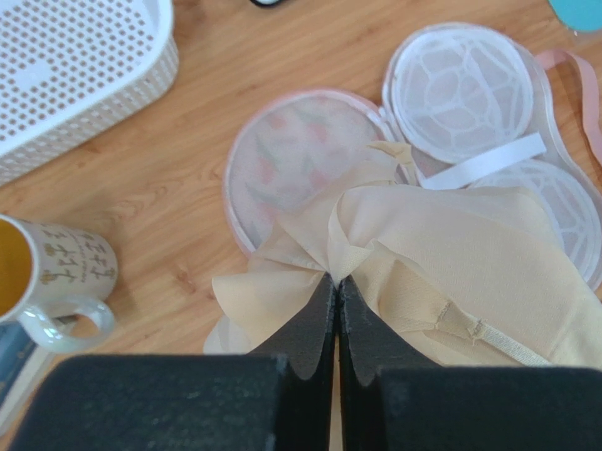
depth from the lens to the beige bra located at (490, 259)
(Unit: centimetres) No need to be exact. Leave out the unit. 15
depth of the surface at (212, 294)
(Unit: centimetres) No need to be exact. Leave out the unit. 43
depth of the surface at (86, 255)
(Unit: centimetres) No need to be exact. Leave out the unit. 39
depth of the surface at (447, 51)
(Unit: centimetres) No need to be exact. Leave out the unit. 43
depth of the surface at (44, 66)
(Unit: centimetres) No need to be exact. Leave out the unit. 48
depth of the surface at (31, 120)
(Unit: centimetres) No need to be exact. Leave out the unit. 47
